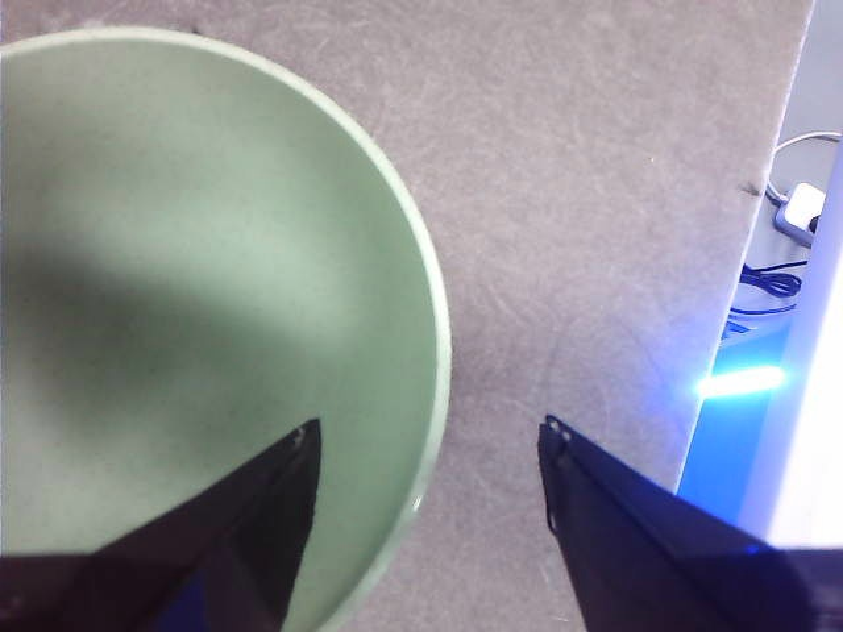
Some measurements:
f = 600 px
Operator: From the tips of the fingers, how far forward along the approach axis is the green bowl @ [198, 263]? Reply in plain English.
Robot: Measured along the approach axis, the fingertips are short of the green bowl @ [198, 263] by 9.9 centimeters.
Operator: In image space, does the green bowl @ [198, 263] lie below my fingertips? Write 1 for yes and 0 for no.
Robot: 0.
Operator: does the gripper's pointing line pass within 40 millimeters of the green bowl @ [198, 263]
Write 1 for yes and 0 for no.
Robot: 0
